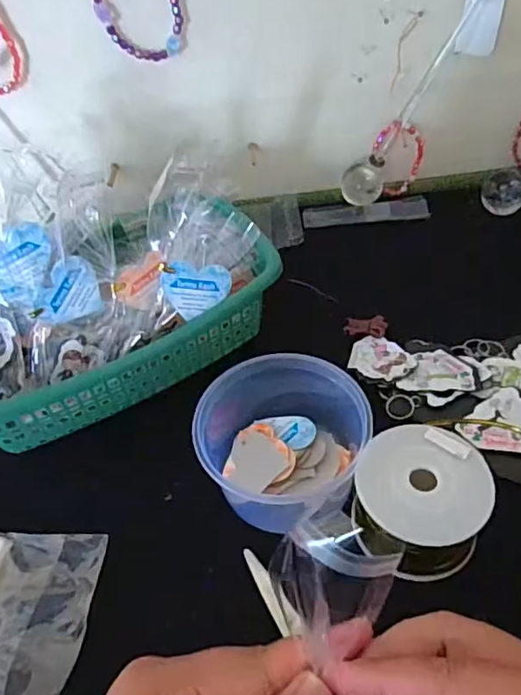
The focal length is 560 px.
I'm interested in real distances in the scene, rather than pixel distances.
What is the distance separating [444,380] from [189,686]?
24.8 cm

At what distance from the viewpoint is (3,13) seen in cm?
42.4

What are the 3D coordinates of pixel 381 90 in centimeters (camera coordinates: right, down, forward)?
(10.5, -22.4, 48.9)

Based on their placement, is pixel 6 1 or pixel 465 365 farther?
pixel 6 1

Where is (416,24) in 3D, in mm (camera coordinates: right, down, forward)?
(126, -262, 455)

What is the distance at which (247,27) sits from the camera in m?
0.456

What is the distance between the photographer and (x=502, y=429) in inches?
13.55

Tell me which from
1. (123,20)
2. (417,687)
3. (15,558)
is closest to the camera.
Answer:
(417,687)

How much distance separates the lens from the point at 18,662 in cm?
27.8

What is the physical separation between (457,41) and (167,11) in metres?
0.234

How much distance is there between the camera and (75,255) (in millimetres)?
339

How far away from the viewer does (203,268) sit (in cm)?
35.3

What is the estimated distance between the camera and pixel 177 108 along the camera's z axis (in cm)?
48.8

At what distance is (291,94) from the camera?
494 millimetres

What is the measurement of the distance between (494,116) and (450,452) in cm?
36.9

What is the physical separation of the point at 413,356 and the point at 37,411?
252 millimetres

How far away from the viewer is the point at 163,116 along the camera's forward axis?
0.491m

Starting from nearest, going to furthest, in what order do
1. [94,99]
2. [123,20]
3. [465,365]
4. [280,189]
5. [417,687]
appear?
[417,687]
[465,365]
[123,20]
[94,99]
[280,189]

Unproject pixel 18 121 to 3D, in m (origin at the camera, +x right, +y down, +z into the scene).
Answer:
(-0.212, -0.198, 0.484)

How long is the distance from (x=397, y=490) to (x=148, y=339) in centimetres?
18.3

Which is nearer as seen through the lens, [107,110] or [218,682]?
[218,682]

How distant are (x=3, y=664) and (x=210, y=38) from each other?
45.8 cm

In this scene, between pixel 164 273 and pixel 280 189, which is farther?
pixel 280 189
